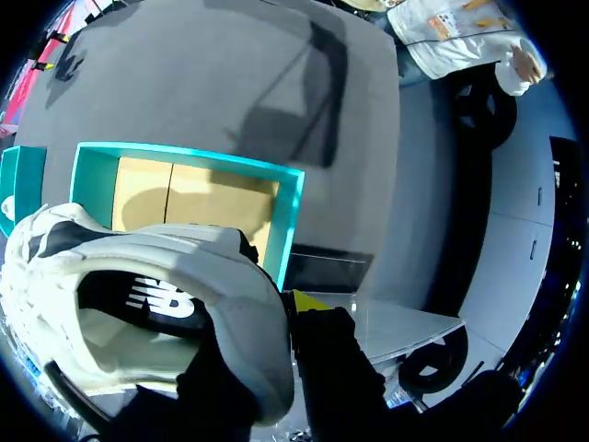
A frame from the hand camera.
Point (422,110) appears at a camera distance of 1.34 meters.
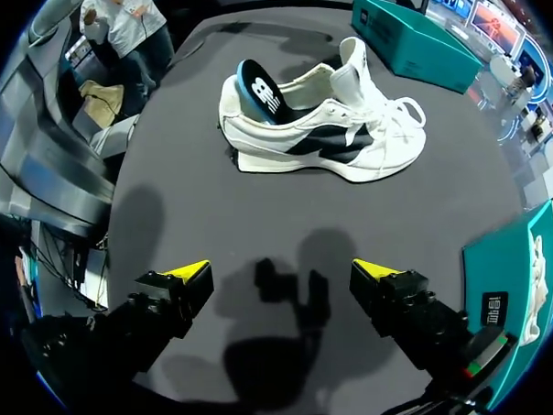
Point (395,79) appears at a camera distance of 0.32 meters.
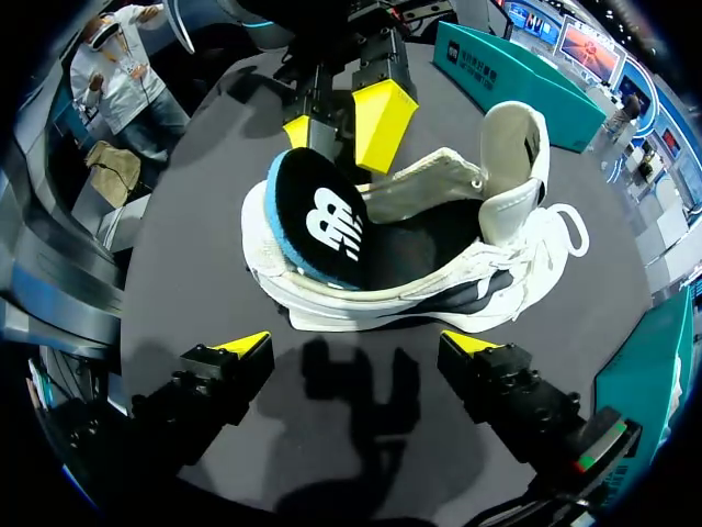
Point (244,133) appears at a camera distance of 0.31 meters.
